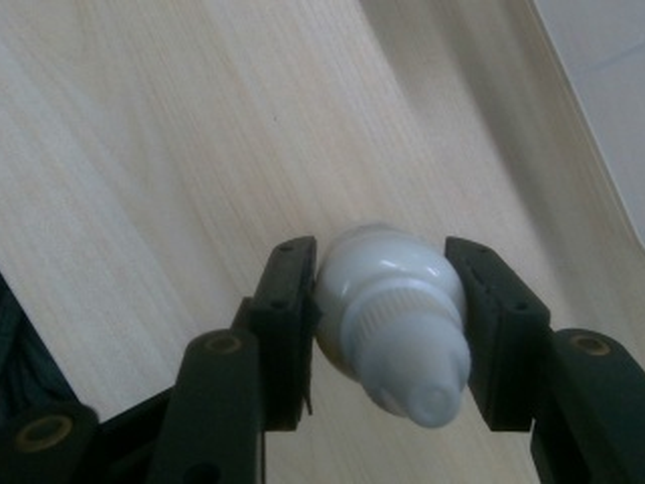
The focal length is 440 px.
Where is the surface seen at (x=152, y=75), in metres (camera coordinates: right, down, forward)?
(-0.059, -0.058, 0.154)

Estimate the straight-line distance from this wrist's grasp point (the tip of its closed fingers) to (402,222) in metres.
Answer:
0.056

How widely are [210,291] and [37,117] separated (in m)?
0.085

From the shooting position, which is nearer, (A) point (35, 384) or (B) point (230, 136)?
(B) point (230, 136)

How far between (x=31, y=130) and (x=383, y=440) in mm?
175

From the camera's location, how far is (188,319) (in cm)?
16.6

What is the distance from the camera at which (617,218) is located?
16.6 centimetres

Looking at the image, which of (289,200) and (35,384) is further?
(35,384)

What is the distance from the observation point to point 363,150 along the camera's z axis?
0.524ft

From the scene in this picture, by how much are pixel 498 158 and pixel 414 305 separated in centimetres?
11.1

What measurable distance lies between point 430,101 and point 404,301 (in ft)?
0.353

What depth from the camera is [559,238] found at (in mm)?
167

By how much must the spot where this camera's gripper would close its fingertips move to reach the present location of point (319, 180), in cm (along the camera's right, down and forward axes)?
(-1.4, -2.9, 4.9)

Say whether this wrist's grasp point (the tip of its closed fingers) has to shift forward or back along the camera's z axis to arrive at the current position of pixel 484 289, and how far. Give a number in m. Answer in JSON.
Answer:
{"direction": "back", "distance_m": 0.031}

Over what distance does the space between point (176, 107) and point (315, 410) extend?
0.125m

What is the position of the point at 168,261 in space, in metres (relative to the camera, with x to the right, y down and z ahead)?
(-0.056, 0.007, 0.163)

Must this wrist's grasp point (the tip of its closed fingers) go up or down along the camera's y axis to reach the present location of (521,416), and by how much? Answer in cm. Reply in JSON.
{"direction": "down", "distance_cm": 2.4}

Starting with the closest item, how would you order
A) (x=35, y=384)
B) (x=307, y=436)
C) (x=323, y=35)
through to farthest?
1. (x=323, y=35)
2. (x=307, y=436)
3. (x=35, y=384)

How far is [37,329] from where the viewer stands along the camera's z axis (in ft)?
0.537

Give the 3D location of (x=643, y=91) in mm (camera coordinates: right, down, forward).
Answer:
(121, -57, 160)

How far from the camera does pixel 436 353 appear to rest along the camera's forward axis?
6.5 centimetres

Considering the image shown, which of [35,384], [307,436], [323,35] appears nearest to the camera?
[323,35]

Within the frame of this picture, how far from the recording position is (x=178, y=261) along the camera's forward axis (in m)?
0.163

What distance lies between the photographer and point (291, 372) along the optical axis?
0.075 meters

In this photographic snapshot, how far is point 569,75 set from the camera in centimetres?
15.8

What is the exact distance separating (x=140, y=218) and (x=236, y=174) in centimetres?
3.8
